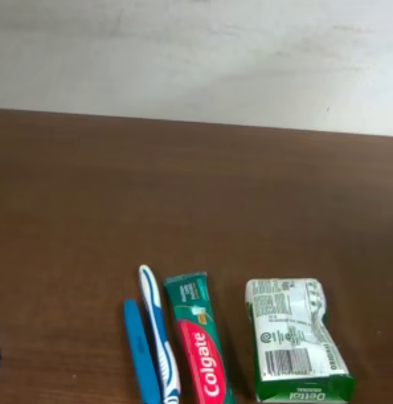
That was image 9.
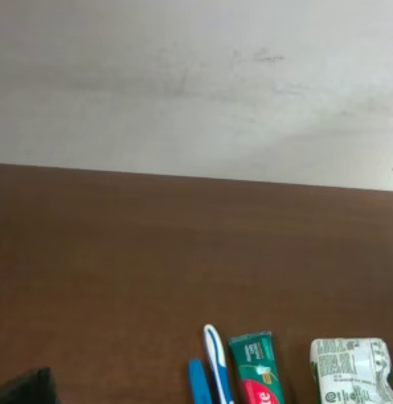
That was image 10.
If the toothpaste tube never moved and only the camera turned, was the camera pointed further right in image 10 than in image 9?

no

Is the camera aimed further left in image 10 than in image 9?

yes

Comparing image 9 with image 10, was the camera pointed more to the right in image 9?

yes

